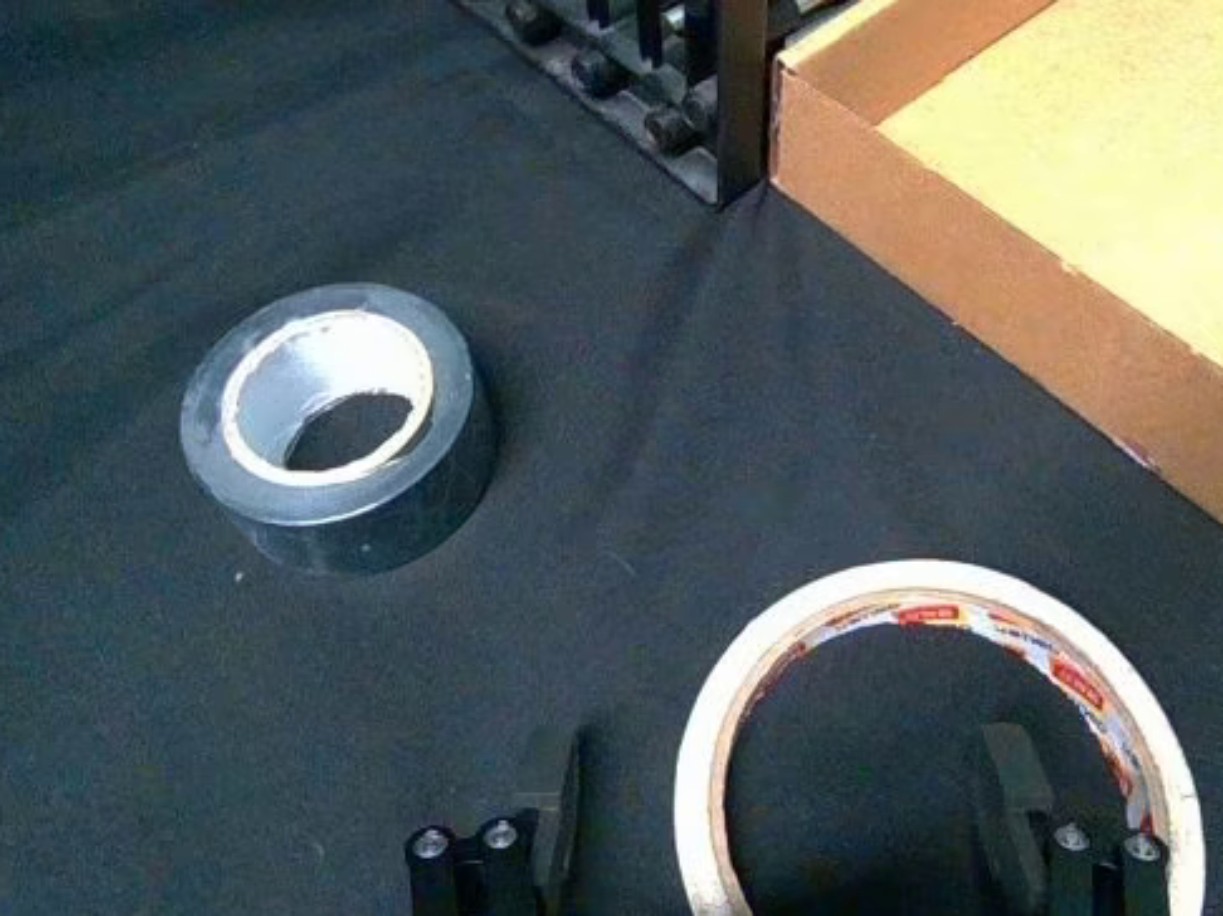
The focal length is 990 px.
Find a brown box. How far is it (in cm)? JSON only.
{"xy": [1194, 129], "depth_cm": 27.6}
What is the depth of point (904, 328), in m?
0.238
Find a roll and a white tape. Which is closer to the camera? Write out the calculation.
Roll: pixel (330, 343), depth: about 21.3 cm
White tape: pixel (992, 605), depth: about 19.3 cm
Comparison: 19.3 < 21.3
Closer: white tape
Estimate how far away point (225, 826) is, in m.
0.179
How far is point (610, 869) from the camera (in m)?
0.175
